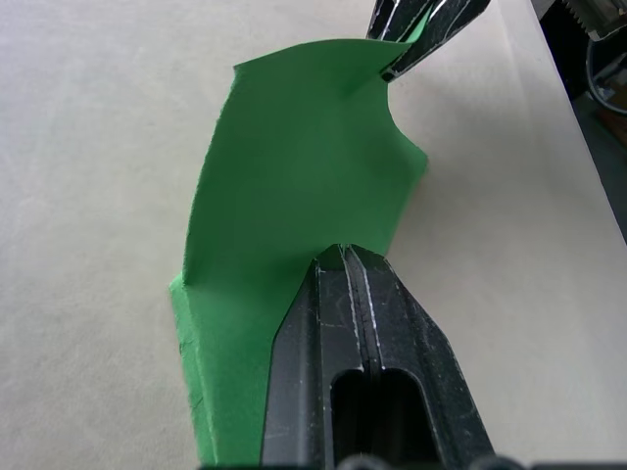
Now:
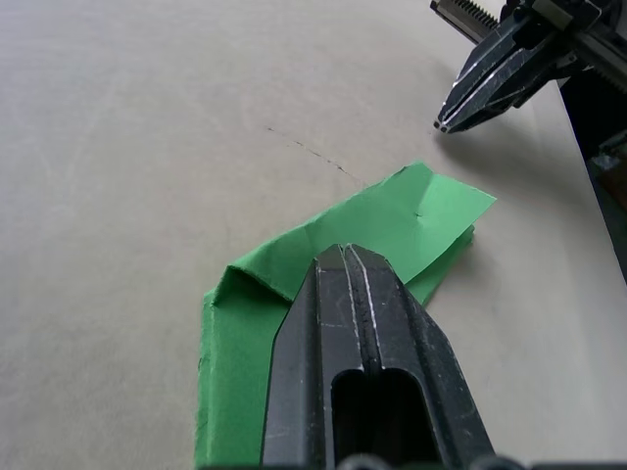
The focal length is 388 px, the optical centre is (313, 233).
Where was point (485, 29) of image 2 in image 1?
out of view
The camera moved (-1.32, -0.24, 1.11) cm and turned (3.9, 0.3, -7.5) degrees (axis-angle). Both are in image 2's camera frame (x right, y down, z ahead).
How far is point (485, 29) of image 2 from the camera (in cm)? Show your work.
In image 1: out of view, so can't triangulate
Depth by eye: about 18.7 cm
